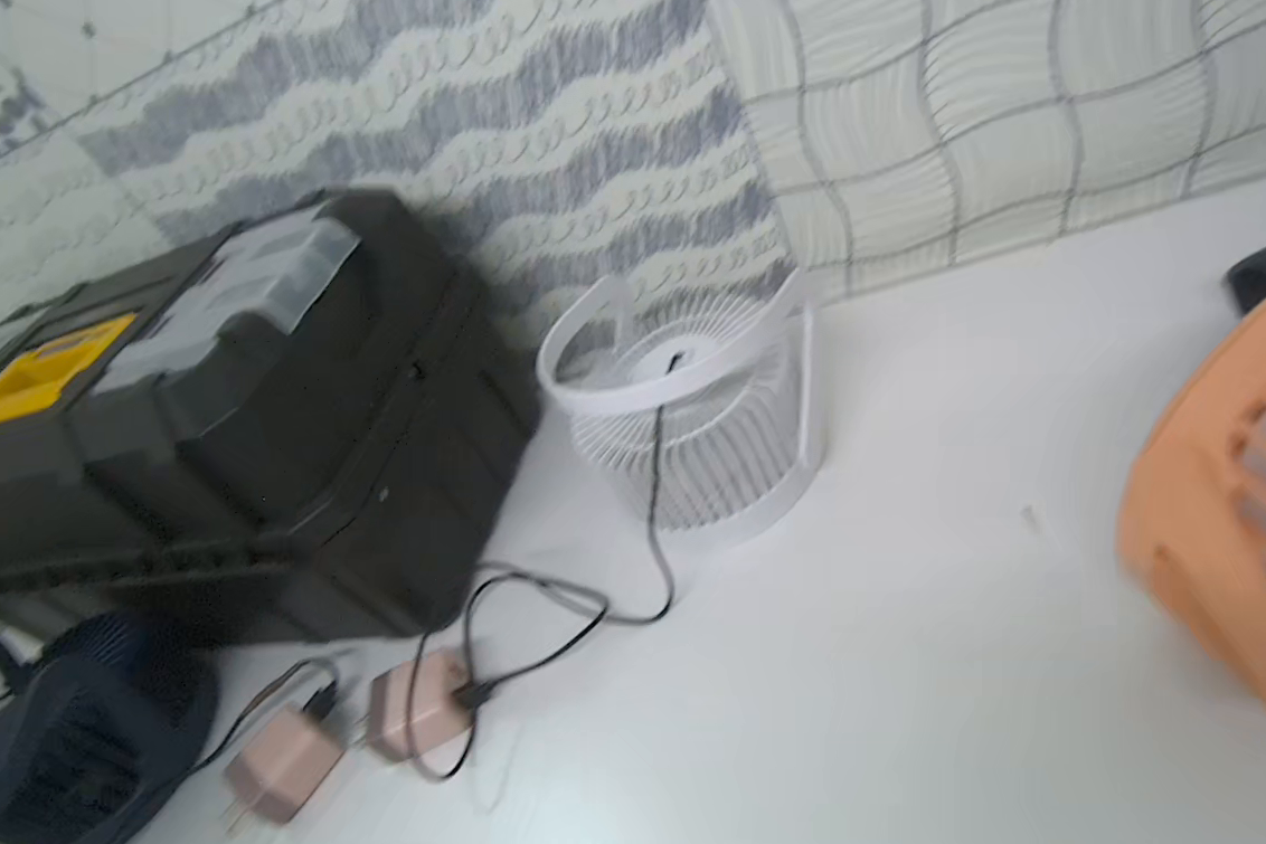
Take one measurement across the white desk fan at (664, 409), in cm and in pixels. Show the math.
Actual span ≈ 12.8 cm
Opposite edges: (567, 412), (816, 406)
Span in pixels = √((816 - 567)² + (412 - 406)²) = 249 px
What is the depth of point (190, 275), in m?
0.44
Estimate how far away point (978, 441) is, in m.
0.39
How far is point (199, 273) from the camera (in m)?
0.44
